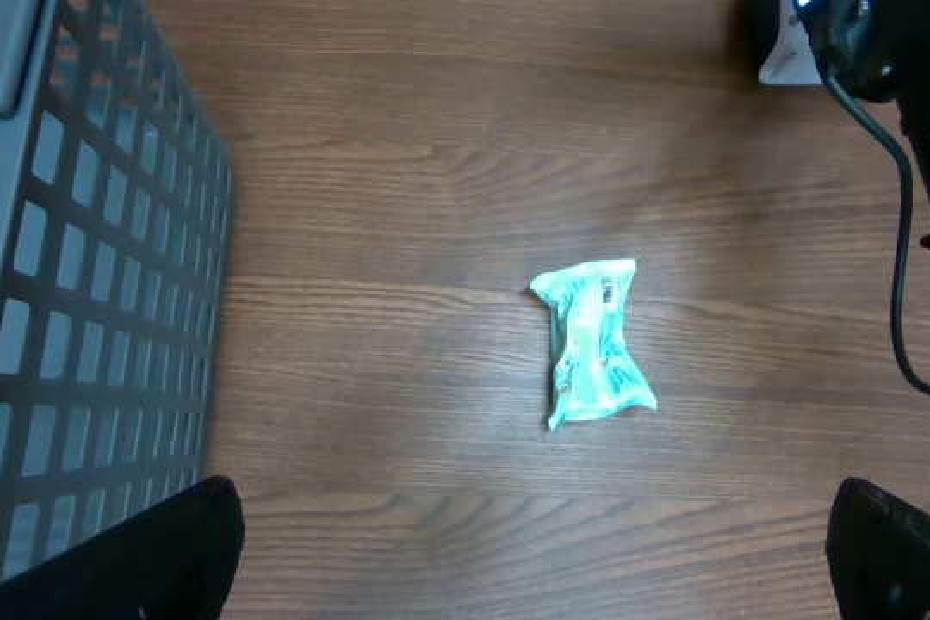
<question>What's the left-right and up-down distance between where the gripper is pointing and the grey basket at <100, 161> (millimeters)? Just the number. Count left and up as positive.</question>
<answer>188, 25</answer>
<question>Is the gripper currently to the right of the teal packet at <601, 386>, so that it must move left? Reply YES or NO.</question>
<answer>NO.</answer>
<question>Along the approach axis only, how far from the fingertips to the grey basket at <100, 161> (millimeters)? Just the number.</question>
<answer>177</answer>
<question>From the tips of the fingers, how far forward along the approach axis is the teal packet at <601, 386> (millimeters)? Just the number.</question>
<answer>285</answer>
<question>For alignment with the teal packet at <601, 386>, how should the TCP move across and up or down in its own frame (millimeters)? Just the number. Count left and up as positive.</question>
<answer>-56, -165</answer>
